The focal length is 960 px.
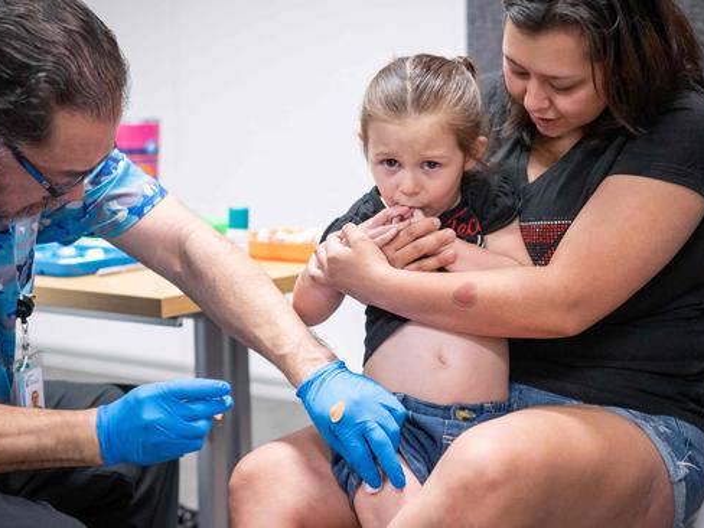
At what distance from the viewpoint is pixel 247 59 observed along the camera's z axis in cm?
340

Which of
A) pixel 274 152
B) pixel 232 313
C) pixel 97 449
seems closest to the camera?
pixel 97 449

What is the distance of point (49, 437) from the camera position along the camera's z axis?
1179mm

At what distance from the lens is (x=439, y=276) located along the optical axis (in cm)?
119

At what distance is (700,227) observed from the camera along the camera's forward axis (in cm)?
125

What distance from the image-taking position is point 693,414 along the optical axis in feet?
4.12

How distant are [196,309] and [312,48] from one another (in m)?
1.79

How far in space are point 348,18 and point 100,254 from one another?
60.4 inches

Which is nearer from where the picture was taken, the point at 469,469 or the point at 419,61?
the point at 469,469

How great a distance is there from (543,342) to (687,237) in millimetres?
230

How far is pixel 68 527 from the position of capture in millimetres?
1216

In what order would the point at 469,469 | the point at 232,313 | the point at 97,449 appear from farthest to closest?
1. the point at 232,313
2. the point at 97,449
3. the point at 469,469

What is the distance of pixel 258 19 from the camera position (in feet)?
11.0

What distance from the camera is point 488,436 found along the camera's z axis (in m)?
1.04

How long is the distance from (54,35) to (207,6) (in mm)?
2346

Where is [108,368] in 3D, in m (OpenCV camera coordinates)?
(-0.98, 0.42, 3.90)

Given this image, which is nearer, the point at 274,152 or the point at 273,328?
the point at 273,328

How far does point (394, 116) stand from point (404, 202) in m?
0.12

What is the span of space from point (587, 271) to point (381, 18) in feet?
6.96

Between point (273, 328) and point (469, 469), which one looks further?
point (273, 328)

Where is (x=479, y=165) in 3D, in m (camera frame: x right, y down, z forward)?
(0.18, -0.14, 1.33)

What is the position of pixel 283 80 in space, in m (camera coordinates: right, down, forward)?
(-0.24, -0.64, 3.34)

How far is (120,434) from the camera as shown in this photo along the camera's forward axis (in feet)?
3.93
